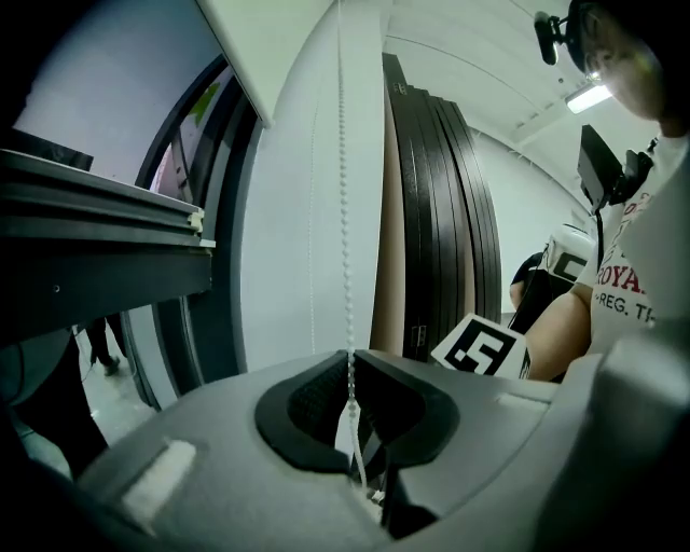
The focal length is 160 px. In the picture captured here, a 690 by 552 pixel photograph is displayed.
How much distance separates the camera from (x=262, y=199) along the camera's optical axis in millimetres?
257

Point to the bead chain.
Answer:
(346, 217)

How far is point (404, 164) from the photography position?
12.28 inches

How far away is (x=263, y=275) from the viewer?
0.27 metres

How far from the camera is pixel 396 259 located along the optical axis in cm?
33.0

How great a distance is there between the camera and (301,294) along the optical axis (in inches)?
10.62

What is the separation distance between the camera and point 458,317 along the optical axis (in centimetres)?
45.7

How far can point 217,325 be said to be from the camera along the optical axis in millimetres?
244

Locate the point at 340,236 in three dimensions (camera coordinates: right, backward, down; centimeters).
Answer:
(-1.1, -26.6, -6.3)

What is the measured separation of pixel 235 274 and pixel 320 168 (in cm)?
23.8

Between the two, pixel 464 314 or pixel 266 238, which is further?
pixel 464 314

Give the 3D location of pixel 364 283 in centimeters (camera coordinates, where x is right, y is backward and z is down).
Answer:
(3.1, -27.4, 1.5)

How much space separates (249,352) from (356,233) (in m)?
0.30

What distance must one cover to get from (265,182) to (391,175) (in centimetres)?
25.8

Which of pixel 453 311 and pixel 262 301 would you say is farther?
pixel 453 311

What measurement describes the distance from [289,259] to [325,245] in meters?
0.07

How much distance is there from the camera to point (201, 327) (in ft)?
0.81

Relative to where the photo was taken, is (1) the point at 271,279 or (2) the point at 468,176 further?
(2) the point at 468,176
